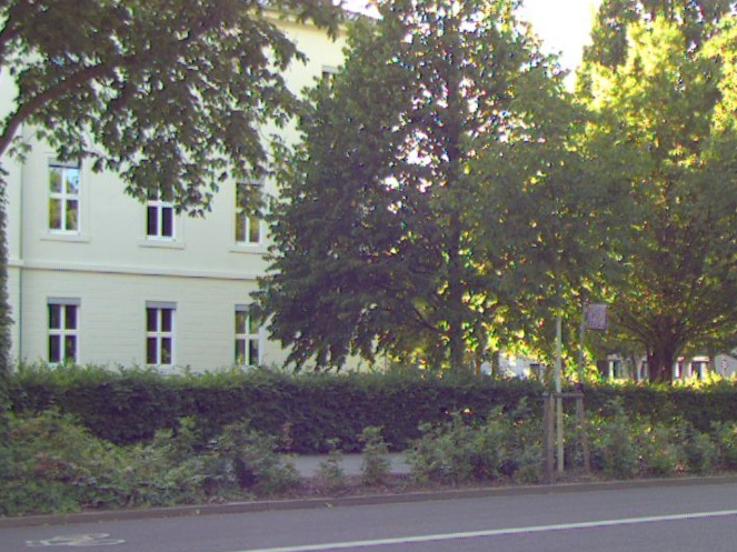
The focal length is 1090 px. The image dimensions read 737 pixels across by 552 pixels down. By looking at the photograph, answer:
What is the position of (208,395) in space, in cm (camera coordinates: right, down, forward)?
(-287, 209, 1958)

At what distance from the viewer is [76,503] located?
1199 cm

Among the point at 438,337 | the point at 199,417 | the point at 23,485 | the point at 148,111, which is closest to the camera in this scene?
the point at 23,485

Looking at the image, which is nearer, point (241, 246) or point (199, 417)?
point (199, 417)

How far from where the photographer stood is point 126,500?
12.3 m

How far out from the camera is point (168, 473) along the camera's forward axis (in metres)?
13.2

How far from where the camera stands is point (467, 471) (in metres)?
15.7

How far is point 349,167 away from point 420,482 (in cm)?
1212

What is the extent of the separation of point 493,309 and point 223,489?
16.1 meters

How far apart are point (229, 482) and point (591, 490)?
189 inches

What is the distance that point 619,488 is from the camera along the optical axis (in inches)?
574

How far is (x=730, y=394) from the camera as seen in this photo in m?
26.5

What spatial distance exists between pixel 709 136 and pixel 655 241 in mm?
4026

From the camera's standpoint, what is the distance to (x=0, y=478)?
1207 centimetres

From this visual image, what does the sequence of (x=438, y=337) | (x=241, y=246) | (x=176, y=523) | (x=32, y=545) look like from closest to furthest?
(x=32, y=545) < (x=176, y=523) < (x=438, y=337) < (x=241, y=246)

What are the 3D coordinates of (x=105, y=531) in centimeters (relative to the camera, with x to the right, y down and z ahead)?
(-249, 233, 1022)

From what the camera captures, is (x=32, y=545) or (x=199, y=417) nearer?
(x=32, y=545)

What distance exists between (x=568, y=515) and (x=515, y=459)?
4537mm

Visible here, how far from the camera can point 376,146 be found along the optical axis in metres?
24.6

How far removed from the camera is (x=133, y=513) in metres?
11.7

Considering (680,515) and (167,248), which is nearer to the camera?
(680,515)

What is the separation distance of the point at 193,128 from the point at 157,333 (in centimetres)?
2268

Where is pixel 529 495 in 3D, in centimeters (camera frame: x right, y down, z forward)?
(203, 266, 1356)
